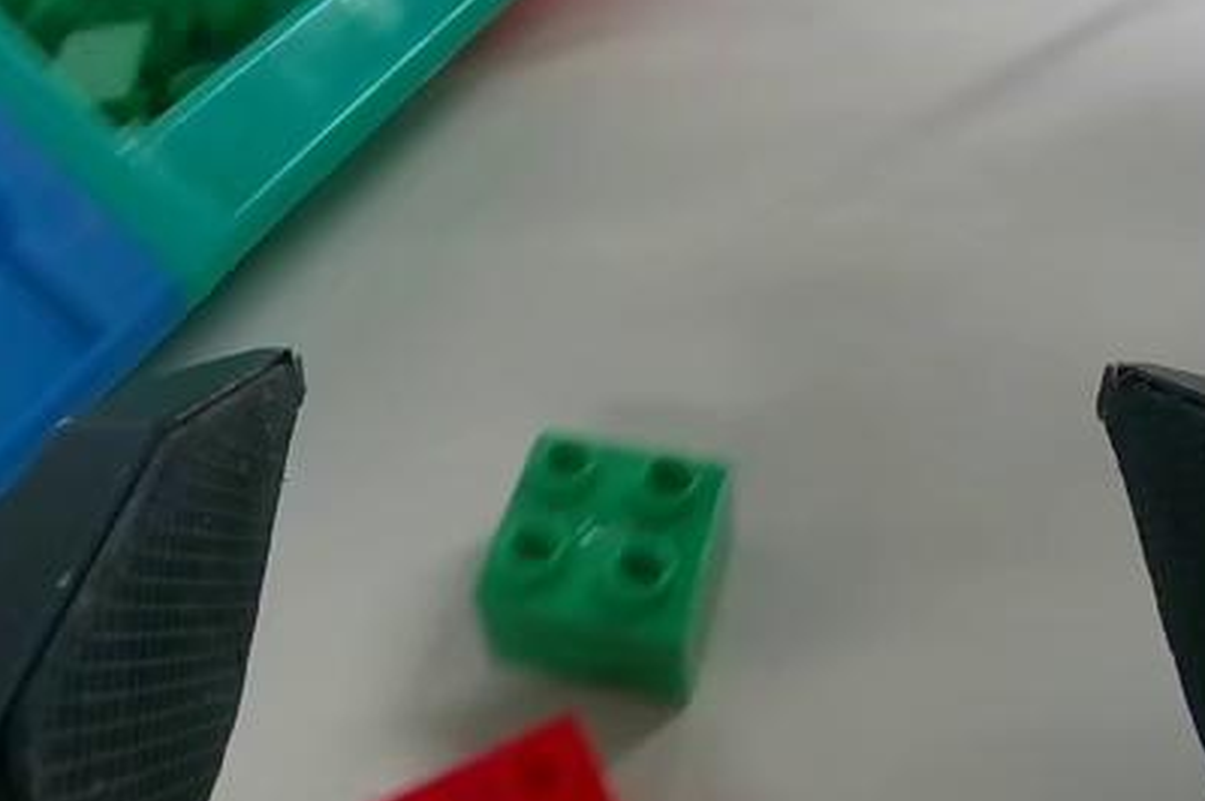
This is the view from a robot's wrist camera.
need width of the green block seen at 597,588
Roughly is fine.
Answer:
Around 3 cm across.
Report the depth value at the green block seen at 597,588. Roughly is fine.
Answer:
17 cm from the camera.
